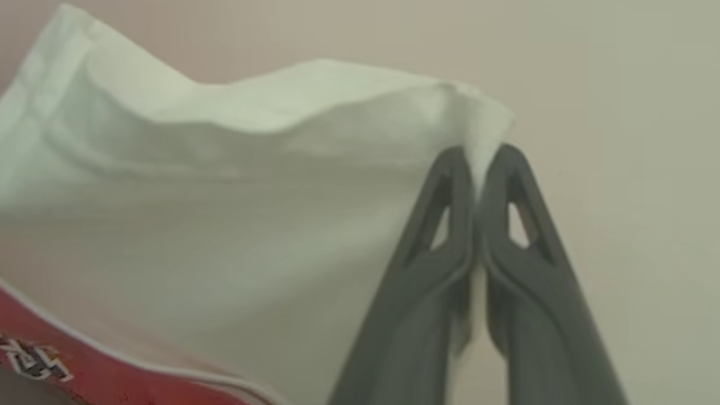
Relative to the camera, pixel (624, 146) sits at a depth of 12in.
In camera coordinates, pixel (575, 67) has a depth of 11in.
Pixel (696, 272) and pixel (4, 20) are 16in apart.
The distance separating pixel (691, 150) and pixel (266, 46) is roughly 9in.
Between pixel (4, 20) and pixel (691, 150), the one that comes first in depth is pixel (691, 150).
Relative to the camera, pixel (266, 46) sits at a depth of 14in.
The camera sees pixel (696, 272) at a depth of 12in.
